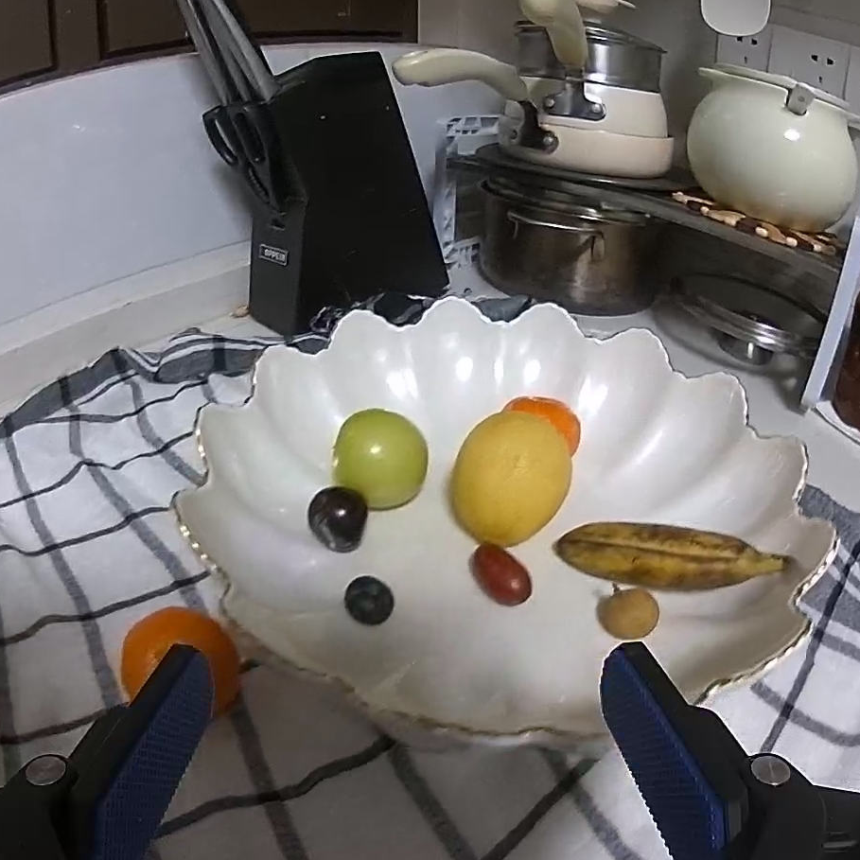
> Could a parallel gripper set to 2.6 centimeters close around the lemon at column 510, row 482? (yes/no)
no
> Can you measure the scalloped white bowl at column 457, row 665 to the lemon at column 510, row 482? Tell me briefly.
Looks like 8.1 centimeters.
> Which is closer: the lemon at column 510, row 482, the cream kettle at column 767, row 140? Tell me briefly.
That would be the lemon.
